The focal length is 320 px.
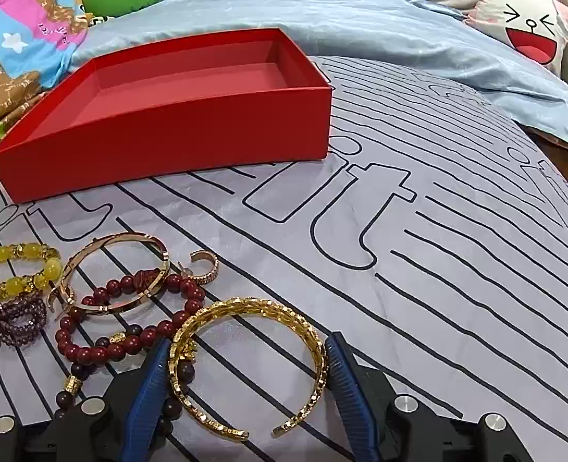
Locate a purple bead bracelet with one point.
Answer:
(8, 321)

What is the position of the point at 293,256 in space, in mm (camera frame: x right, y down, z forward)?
(5, 12, 154)

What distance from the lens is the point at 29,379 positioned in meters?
0.103

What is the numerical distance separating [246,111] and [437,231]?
126mm

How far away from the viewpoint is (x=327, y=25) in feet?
1.454

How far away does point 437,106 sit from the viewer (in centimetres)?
29.3

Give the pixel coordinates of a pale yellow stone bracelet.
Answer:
(13, 271)

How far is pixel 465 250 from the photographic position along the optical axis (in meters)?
0.158

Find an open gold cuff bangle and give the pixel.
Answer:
(247, 365)

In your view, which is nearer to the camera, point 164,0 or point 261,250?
point 261,250

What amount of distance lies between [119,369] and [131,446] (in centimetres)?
6.4

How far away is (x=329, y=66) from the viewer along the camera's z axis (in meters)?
0.359

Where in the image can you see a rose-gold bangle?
(114, 279)

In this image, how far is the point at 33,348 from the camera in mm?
114

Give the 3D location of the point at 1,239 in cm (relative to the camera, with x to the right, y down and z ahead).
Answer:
(-19.8, 0.0, 16.4)

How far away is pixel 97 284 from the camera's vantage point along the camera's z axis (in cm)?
14.2

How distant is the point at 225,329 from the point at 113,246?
0.082 metres

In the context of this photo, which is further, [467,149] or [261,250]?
[467,149]

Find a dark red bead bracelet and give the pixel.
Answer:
[132,344]

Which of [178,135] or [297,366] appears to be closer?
[297,366]

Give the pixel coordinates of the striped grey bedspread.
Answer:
[456, 303]

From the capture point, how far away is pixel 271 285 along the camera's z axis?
0.470ft

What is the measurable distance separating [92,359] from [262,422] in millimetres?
74
